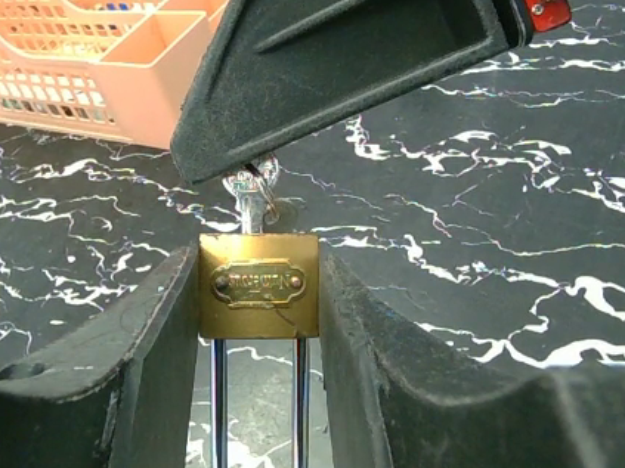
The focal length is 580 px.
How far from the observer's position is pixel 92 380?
69 mm

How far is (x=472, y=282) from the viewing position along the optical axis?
346mm

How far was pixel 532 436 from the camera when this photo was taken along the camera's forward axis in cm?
4.0

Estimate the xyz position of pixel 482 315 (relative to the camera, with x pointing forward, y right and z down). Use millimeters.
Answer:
(330, 93, 44)

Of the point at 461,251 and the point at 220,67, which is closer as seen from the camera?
the point at 220,67

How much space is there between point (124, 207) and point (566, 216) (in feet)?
1.055

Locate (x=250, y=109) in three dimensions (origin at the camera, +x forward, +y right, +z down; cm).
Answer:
(13.8, -1.5, -3.0)

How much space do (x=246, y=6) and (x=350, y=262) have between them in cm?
25.6

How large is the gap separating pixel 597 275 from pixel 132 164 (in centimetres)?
36.7

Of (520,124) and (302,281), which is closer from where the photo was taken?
(302,281)

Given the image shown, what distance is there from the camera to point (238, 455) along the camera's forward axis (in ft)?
0.991

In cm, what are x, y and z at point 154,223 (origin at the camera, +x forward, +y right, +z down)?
(44.0, -12.2, -0.8)

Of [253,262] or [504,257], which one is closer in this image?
[253,262]

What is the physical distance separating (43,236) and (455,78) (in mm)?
364

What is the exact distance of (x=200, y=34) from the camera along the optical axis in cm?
47.0

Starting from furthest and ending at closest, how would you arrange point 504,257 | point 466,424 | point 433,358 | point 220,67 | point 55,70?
1. point 55,70
2. point 504,257
3. point 220,67
4. point 433,358
5. point 466,424

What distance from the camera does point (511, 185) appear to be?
391 millimetres

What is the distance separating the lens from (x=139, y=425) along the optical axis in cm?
8.1

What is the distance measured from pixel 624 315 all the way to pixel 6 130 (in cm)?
58.5

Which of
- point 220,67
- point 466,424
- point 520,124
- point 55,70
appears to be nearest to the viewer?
point 466,424

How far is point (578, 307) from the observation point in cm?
32.2

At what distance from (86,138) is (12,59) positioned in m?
0.098

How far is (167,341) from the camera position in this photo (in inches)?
4.01
